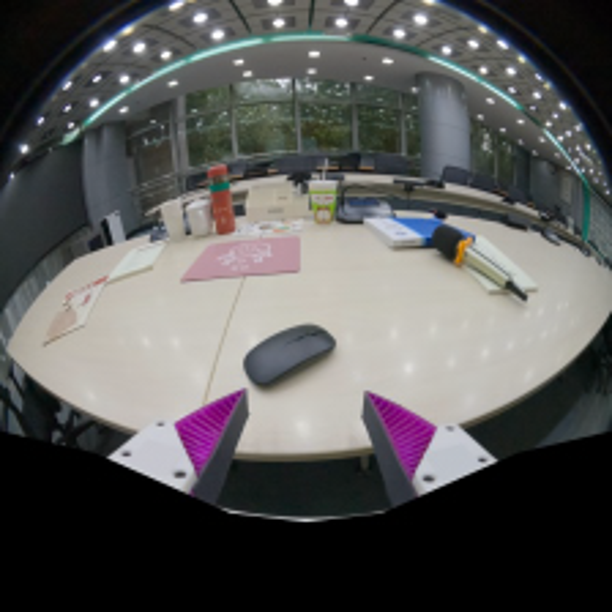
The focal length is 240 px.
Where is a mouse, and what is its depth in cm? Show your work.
Pixel: (288, 353)
Endpoints: (246, 374), (326, 332)
Size in pixels = sqrt((326 - 246)^2 + (374 - 332)^2) = 90 px
True size: about 10.6 cm
Distance = focal length * true size / size in pixels = 240 * 10.6 / 90 = 28.3 cm
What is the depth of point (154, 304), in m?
0.398
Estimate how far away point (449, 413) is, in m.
0.197
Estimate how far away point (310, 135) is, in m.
4.314
